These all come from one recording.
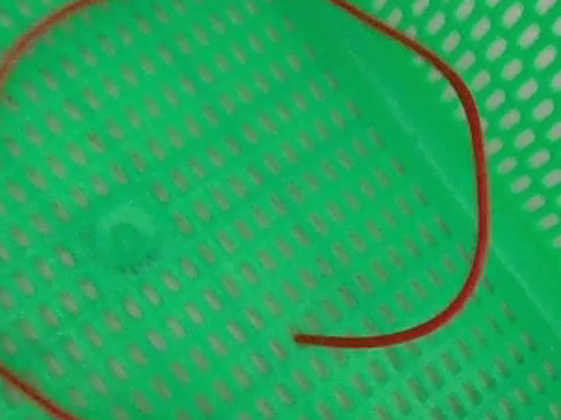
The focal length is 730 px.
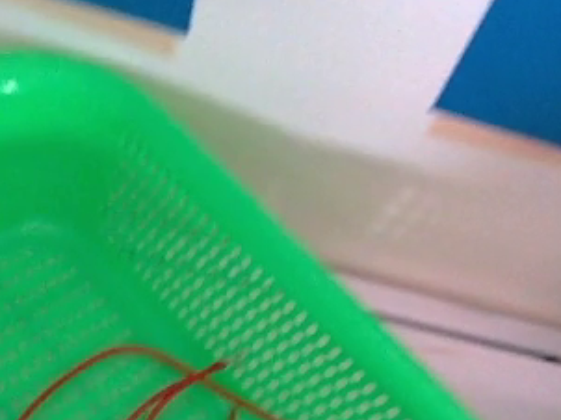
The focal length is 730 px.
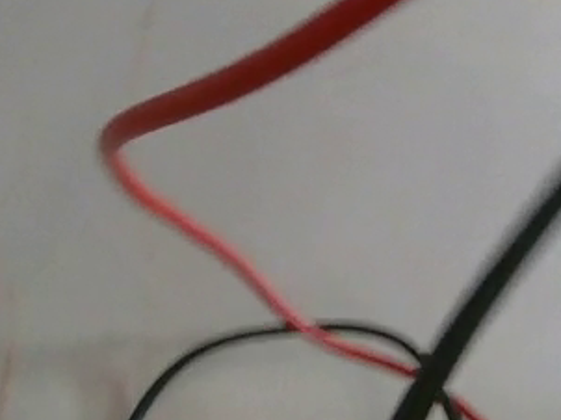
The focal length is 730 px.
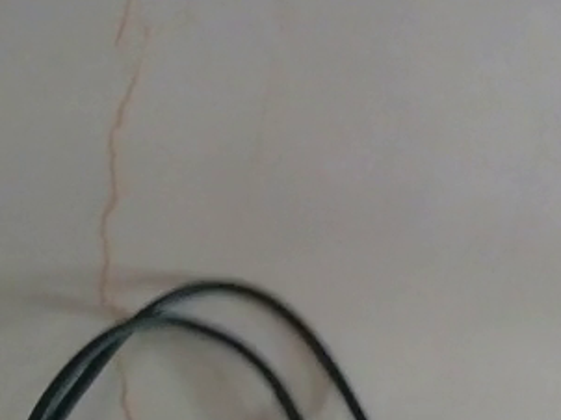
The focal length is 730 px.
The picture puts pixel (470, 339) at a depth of 188 millimetres.
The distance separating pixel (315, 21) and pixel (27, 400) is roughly 129 millimetres.
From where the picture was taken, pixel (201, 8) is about 213 millimetres away.
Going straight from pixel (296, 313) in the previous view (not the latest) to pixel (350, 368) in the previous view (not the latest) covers 23 millimetres.
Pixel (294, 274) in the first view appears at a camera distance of 220 millimetres.
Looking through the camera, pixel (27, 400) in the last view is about 170 millimetres away.
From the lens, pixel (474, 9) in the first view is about 199 millimetres away.
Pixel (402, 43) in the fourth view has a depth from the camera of 218 millimetres.
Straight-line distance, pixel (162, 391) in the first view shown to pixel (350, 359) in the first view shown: 55 millimetres.
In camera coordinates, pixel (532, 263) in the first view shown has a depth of 224 millimetres.
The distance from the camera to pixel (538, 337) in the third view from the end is 472 millimetres.
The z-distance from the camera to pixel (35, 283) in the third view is 210 millimetres.
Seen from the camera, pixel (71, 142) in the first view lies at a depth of 221 millimetres.
